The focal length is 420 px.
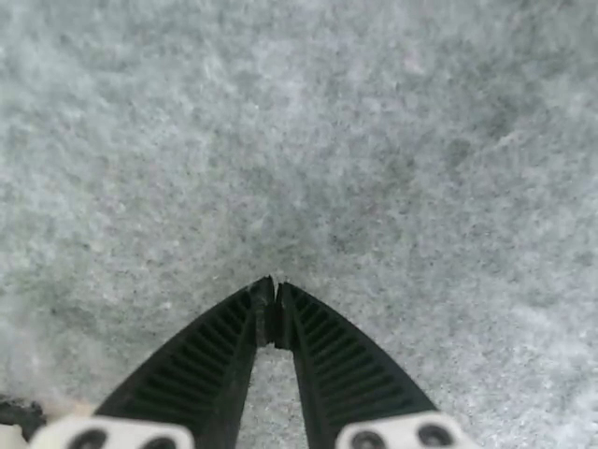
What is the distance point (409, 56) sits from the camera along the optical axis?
10.7 cm

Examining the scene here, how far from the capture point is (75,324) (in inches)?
5.00

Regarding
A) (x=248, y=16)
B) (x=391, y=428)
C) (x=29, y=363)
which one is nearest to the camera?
(x=391, y=428)

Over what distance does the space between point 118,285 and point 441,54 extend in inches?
4.28

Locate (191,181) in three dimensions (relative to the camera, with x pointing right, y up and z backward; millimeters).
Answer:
(-28, 11, -114)

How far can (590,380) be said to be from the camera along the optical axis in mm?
148

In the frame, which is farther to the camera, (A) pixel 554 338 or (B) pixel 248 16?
(A) pixel 554 338

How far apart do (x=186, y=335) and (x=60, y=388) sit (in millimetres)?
66

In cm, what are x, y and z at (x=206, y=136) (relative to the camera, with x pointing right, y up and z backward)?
(-2.3, 2.2, -11.1)

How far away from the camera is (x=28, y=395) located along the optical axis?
0.14m

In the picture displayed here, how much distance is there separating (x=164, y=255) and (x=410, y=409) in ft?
0.25

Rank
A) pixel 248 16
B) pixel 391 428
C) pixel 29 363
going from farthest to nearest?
1. pixel 29 363
2. pixel 248 16
3. pixel 391 428

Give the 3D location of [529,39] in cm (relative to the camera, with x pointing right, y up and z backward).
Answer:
(5.9, 4.6, -10.8)

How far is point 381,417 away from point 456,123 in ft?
0.25

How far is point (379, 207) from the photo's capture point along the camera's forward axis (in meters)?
0.12

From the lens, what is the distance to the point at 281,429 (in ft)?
0.48

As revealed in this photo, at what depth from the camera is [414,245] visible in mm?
125

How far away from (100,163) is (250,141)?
40 millimetres

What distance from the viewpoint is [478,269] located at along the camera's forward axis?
13.0cm

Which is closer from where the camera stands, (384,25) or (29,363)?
(384,25)

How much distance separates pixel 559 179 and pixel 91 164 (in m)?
0.13

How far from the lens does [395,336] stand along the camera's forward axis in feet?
0.45

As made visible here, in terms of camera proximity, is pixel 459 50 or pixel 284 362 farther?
pixel 284 362
